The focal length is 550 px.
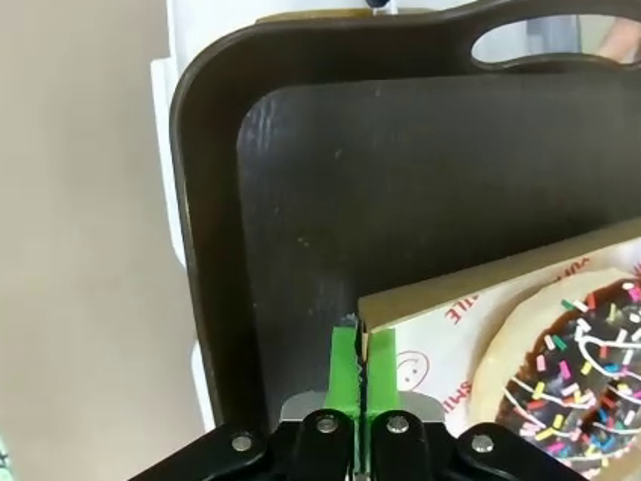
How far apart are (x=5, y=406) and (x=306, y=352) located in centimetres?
43.6

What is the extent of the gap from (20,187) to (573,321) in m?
0.427

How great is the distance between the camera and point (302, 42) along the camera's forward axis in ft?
0.503

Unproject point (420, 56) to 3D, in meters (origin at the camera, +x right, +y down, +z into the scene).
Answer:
(0.033, -0.061, 0.172)

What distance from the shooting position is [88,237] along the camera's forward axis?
0.435 meters

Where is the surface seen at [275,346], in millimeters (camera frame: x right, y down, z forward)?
(-17, 39, 197)

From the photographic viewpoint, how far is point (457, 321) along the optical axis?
0.187 m

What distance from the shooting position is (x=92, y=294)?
44.9cm

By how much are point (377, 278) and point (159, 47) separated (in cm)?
29.6

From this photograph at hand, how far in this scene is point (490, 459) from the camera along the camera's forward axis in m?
0.093

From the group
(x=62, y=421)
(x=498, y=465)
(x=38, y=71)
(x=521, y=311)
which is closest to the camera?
(x=498, y=465)

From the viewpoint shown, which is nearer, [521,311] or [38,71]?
[521,311]

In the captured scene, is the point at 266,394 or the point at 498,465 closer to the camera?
the point at 498,465

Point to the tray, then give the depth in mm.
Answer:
(308, 214), 188 mm

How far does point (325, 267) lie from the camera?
194 mm

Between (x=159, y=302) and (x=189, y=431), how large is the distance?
0.443 feet

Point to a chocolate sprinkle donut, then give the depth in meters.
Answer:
[590,368], 0.184 meters

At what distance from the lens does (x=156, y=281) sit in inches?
17.66

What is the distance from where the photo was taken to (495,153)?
0.651ft
